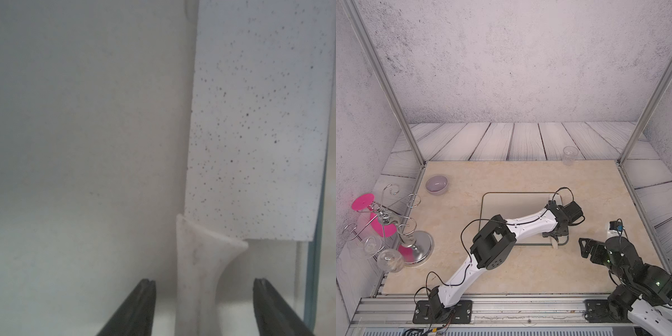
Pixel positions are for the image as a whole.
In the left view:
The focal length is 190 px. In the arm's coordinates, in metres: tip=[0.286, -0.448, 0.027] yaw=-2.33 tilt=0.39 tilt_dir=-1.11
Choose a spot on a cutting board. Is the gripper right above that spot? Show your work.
Cutting board: at (257, 123)
Going straight down, the gripper lands at: (194, 277)
Offset right in the image ≈ 0.031 m
Offset up in the image ≈ 0.071 m
Image right, in the arm's axes = (cos(yaw), sin(yaw)) = (cos(-2.33), sin(-2.33)) = (-0.688, -0.725)
Image up, in the arm's axes = (-sin(yaw), cos(yaw)) = (0.725, -0.688)
Move = offset right × image right + offset up × image up = 0.031 × (-0.688, -0.725) + 0.071 × (0.725, -0.688) = (0.030, -0.071) m
Goal = tip + move = (0.286, -0.448) + (0.030, -0.071) = (0.316, -0.519) m
Distance to move = √(0.030² + (-0.071)²) = 0.077 m
Lined up (within 0.02 m)? 0.077 ≥ 0.02, so no
